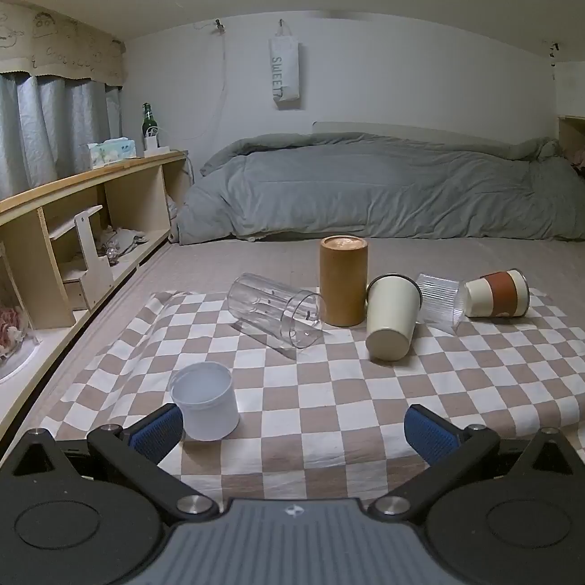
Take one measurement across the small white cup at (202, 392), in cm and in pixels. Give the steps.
True size: about 8.2 cm
Edges: (191, 364), (222, 438)
Size in the image = sqrt((222 - 191)^2 + (438 - 364)^2) = 80 px
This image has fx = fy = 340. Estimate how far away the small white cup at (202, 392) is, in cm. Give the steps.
Depth = focal length * true size / size in the image = 340 * 8.2 / 80 = 34.8 cm
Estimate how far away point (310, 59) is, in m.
1.092
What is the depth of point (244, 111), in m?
1.211
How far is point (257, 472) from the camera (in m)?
0.296
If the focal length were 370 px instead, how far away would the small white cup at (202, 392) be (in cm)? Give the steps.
Depth = focal length * true size / size in the image = 370 * 8.2 / 80 = 37.9 cm
